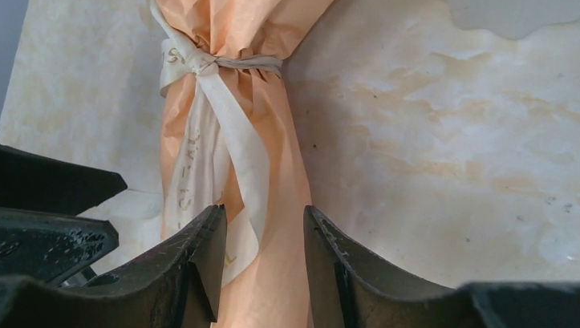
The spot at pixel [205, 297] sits 0.100 m from the camera.
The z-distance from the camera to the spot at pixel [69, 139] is 0.356 m.
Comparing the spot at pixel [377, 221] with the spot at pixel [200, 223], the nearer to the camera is the spot at pixel [200, 223].
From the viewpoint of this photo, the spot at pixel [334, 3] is 0.218 m away.
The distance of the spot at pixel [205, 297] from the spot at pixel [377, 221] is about 0.132 m.
